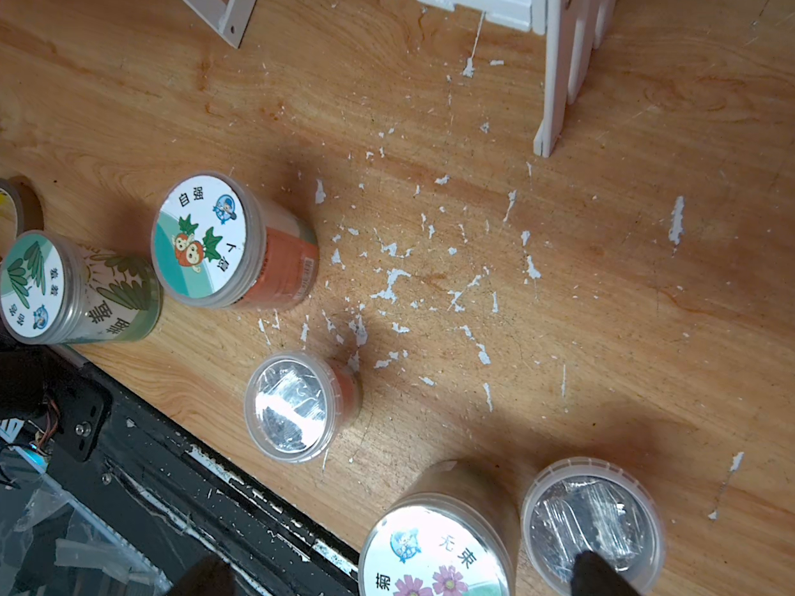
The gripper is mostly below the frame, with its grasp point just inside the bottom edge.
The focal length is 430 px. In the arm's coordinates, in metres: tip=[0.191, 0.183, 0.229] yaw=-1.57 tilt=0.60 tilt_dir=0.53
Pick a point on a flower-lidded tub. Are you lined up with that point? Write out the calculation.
Flower-lidded tub: at (438, 556)
Where the gripper would land if it went straight down: (500, 425)
Gap right in the picture ≈ -0.023 m
Gap up in the picture ≈ -0.053 m
Picture right, in the arm's axes = (cos(yaw), sin(yaw)) = (cos(-1.57), sin(-1.57)) = (0.001, -1.000)
Picture up, in the arm's axes = (-sin(yaw), cos(yaw)) = (1.000, 0.001)
Move = gap right · picture right + gap up · picture up = -0.023 · (0.001, -1.000) + (-0.053) · (1.000, 0.001) = (-0.053, 0.023) m
Goal = tip + move = (0.191, 0.183) + (-0.053, 0.023) = (0.138, 0.206) m
Distance to move = √((-0.053)² + 0.023²) = 0.058 m
Lined up (within 0.02 m)? 0.058 ≥ 0.02, so no
